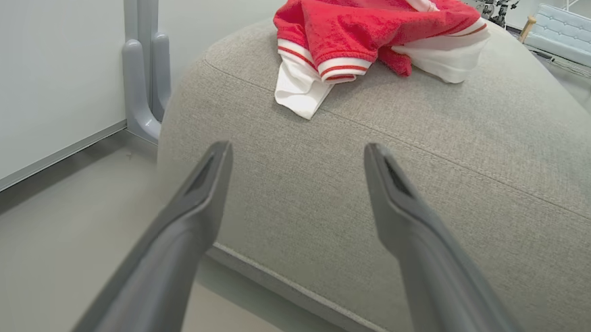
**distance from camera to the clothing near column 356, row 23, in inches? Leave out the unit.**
11.4

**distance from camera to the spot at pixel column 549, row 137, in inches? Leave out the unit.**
12.8

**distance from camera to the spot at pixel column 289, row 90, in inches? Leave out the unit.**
12.4

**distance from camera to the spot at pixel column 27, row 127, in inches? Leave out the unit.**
17.8

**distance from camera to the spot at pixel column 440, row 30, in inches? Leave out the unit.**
12.5

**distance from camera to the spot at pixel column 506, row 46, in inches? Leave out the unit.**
22.7

